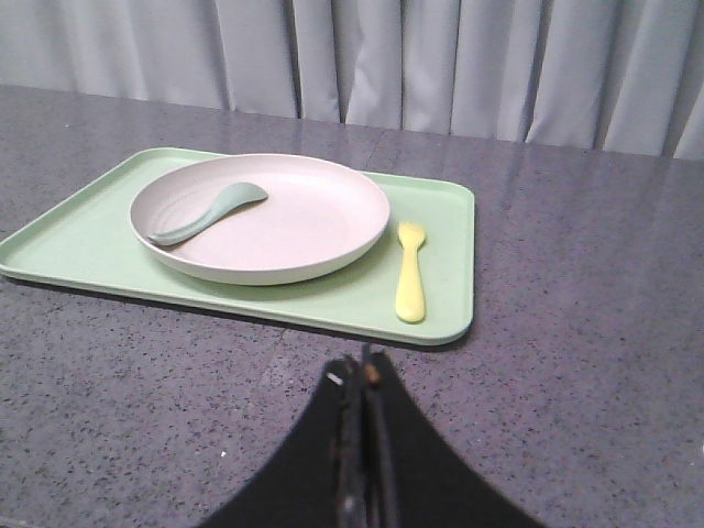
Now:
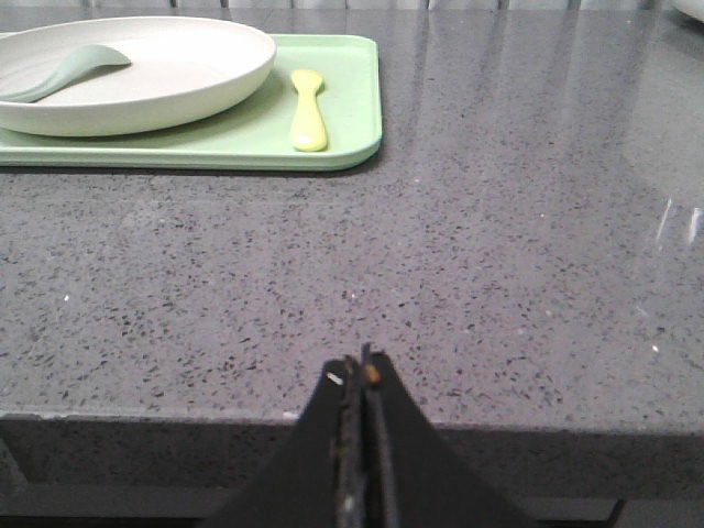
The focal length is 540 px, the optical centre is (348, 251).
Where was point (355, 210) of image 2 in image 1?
[444, 394]
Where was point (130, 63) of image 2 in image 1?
[268, 196]
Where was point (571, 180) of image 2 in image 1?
[635, 389]
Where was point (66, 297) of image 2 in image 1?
[223, 453]
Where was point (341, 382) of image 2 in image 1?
on the gripper
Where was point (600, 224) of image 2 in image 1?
[654, 447]
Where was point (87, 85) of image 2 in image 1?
[235, 219]
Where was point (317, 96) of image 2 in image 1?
[418, 252]
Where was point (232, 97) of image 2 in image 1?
[351, 260]
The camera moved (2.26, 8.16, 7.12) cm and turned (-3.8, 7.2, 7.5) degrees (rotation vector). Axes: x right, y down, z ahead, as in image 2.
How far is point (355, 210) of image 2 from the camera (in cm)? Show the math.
Match in image 1: (444, 394)
Lens distortion: small
With the camera's turn undone = (444, 394) rotated by (3.8, -7.2, -7.5) degrees = (389, 345)
Disparity in y = 345 - 210 = 135 px
Pixels from centre = 345 - 251 = 94 px
Depth = (focal length * move down - pixels from centre * move ahead) / disparity = (540 * 8.16 - 94 * 7.12) / 135 = (4406.4 - 669.28) / 135 = 3737.12 / 135 = 27.7 cm
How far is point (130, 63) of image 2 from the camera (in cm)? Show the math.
Match in image 1: (268, 196)
Lens distortion: small
With the camera's turn undone = (268, 196) rotated by (3.8, -7.2, -7.5) degrees = (187, 173)
Disparity in y = 173 - 63 = 110 px
Pixels from centre = 173 - 251 = -78 px
Depth = (focal length * move down - pixels from centre * move ahead) / disparity = (540 * 8.16 - (-78) * 7.12) / 110 = (4406.4 - (-555.36)) / 110 = 4961.76 / 110 = 45.1 cm
